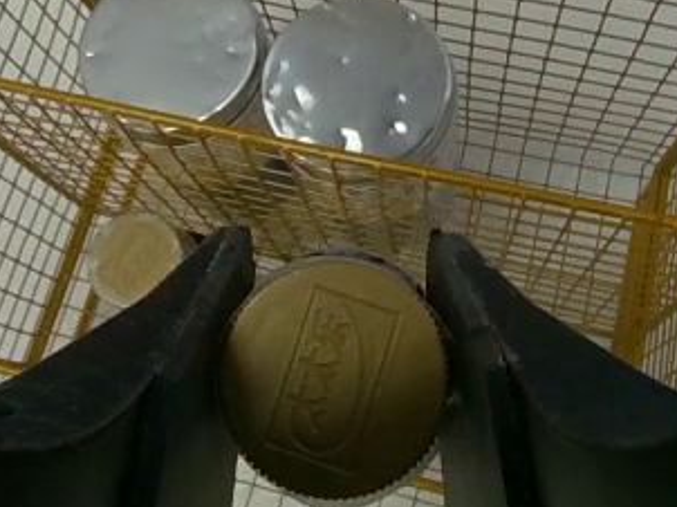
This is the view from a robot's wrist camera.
The brown-capped yellow jar measures 1.0 inches across.
The estimated depth of the brown-capped yellow jar from the camera is 4.1 inches.
